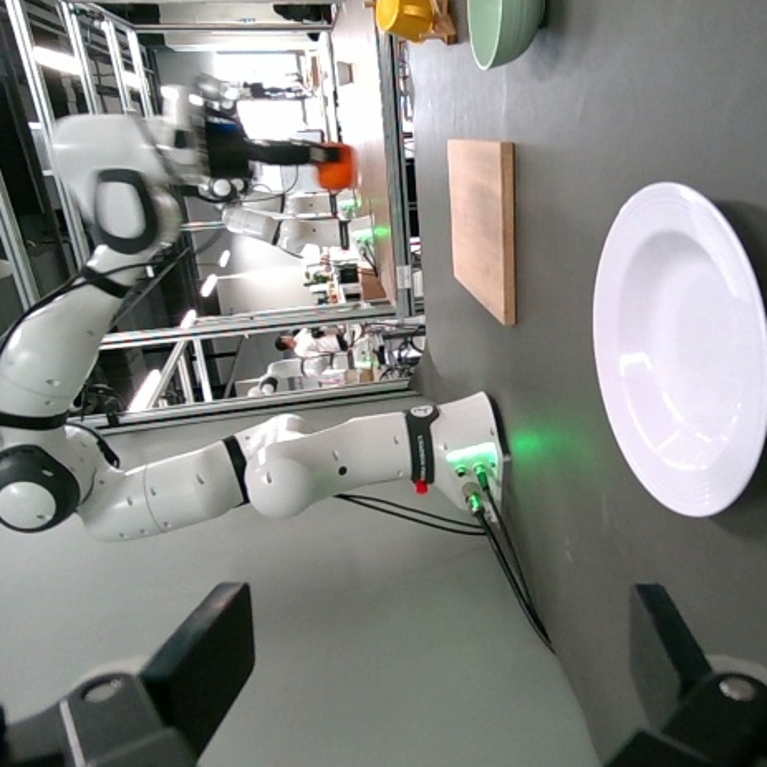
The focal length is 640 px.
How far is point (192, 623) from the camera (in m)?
0.131
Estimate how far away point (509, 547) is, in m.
1.051
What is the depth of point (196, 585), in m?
1.032
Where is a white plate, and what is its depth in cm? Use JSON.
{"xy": [681, 322], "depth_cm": 44.9}
